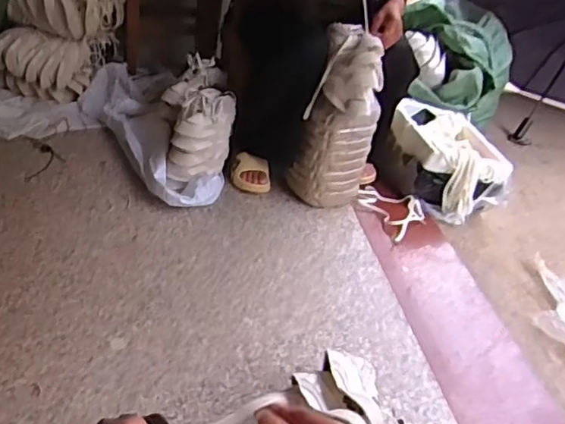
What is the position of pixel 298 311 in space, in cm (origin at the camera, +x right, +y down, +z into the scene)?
(2.7, 21.6, 125.1)

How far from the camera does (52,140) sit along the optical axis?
5.204 feet

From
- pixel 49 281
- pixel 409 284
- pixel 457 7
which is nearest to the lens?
pixel 49 281

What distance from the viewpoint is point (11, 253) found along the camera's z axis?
116.5 centimetres

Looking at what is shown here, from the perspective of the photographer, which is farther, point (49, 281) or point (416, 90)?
point (416, 90)

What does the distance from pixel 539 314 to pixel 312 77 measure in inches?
30.40

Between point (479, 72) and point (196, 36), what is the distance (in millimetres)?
976

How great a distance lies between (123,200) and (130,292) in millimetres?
332

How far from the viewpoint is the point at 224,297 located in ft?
4.065

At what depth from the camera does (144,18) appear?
2033 millimetres

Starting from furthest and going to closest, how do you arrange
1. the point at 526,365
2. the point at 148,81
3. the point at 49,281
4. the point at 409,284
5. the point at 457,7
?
the point at 457,7, the point at 148,81, the point at 409,284, the point at 526,365, the point at 49,281

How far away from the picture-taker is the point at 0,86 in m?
1.690

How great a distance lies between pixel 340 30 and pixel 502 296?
2.473 ft

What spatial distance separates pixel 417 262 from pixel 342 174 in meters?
0.292

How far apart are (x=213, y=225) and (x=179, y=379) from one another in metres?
0.478

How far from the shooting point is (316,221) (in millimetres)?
1529

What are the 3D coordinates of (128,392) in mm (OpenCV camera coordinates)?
(-280, 330, 981)

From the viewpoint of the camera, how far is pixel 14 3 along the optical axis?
160.7cm

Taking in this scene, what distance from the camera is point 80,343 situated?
40.84 inches

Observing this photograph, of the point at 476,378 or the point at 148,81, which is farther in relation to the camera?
the point at 148,81

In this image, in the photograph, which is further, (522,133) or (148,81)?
(522,133)

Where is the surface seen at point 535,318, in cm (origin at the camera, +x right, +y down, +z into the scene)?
(55.6, 24.4, 143.8)

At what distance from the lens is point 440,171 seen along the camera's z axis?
1.641 metres
